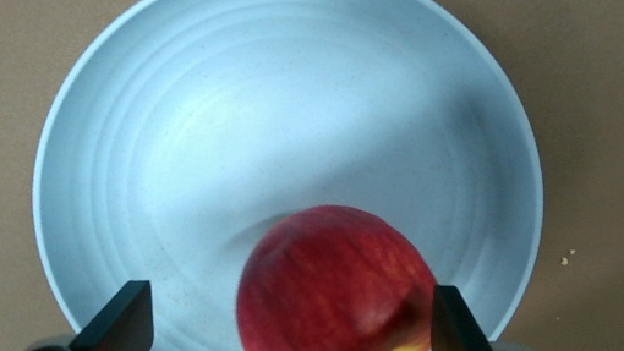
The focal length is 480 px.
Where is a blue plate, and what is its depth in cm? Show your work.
Location: (257, 78)
Edge pixels: (48, 278), (512, 87)
Size in pixels = sqrt((512 - 48)**2 + (278 - 87)**2) = 502 px
Real size ~ 19.4 cm
Distance from the camera = focal length * real size / size in pixels = 480 * 19.4 / 502 = 18.5 cm
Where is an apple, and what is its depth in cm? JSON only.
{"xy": [338, 311], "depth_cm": 14.1}
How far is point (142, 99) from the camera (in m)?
0.191
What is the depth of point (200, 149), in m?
0.201
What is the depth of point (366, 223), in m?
0.162
